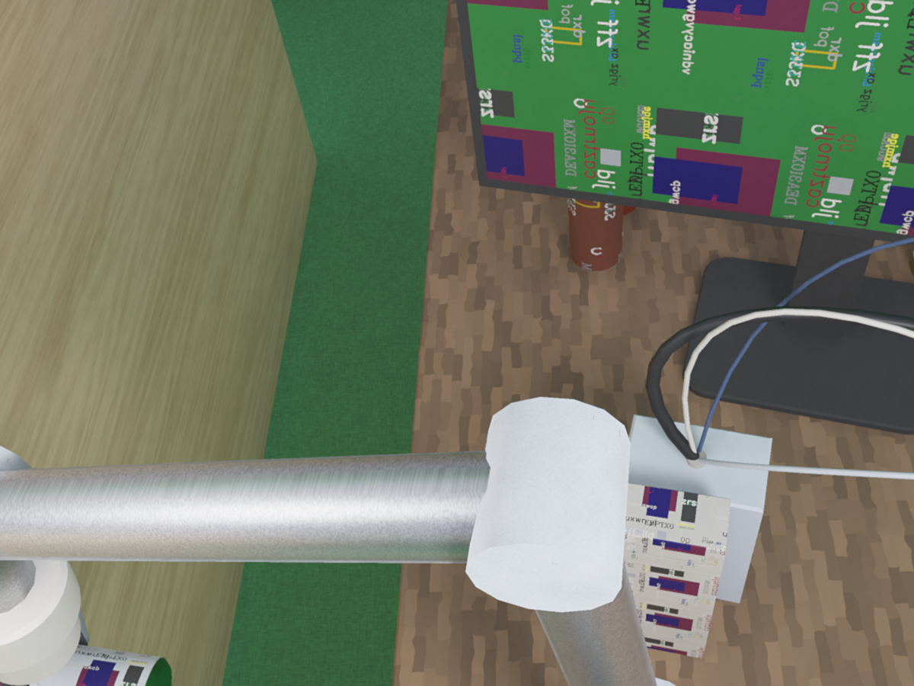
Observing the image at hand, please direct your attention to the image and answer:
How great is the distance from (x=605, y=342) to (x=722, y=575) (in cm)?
27.6

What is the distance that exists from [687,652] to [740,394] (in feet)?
0.81

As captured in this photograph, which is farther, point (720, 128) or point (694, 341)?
point (694, 341)

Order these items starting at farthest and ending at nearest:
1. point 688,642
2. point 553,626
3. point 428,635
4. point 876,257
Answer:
point 876,257 > point 428,635 > point 688,642 > point 553,626

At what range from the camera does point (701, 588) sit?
699mm

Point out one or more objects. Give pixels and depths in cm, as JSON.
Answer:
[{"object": "box", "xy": [675, 563], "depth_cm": 67.9}]

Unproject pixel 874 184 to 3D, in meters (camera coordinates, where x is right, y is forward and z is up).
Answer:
(0.320, 0.792, 0.122)

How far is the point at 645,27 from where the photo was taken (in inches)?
29.22

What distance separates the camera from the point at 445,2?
2.39 meters

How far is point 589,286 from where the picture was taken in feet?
3.39

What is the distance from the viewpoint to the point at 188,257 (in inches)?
54.19

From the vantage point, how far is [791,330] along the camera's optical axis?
96.2 cm

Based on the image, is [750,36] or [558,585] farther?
[750,36]

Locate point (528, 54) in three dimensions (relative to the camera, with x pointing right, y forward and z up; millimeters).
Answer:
(55, 793, 221)

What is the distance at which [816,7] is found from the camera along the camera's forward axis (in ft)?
2.27

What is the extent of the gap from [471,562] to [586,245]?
2.273ft

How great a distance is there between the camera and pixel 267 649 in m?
1.48

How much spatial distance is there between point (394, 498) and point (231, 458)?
119.4 centimetres
